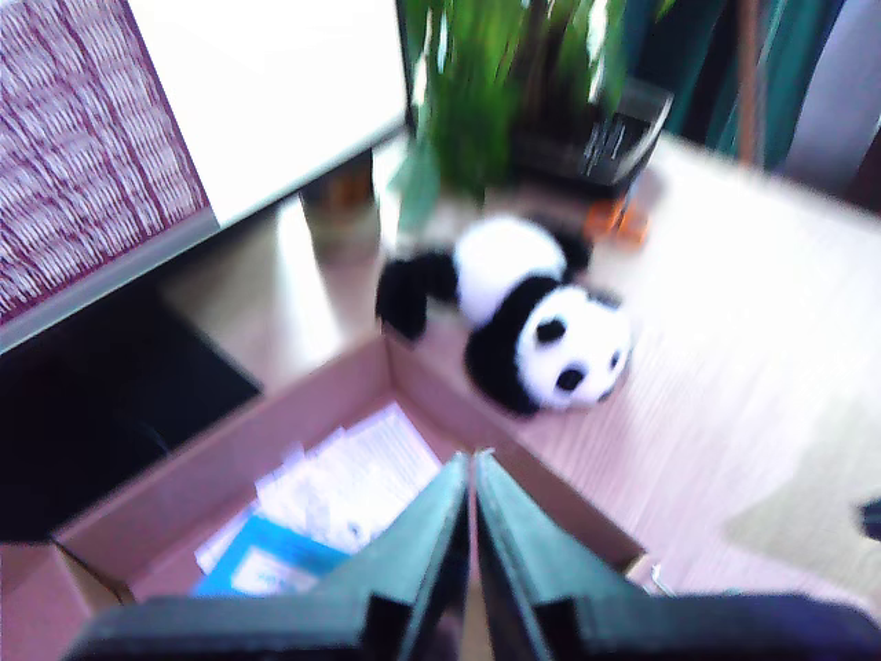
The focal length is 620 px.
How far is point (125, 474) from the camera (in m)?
0.381
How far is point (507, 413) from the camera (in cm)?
41.9
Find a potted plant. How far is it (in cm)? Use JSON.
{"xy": [525, 92], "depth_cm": 53.8}
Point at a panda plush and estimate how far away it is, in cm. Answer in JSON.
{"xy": [548, 343], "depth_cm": 39.0}
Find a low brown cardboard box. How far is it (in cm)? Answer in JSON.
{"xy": [135, 540], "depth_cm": 33.1}
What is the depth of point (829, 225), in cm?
55.2
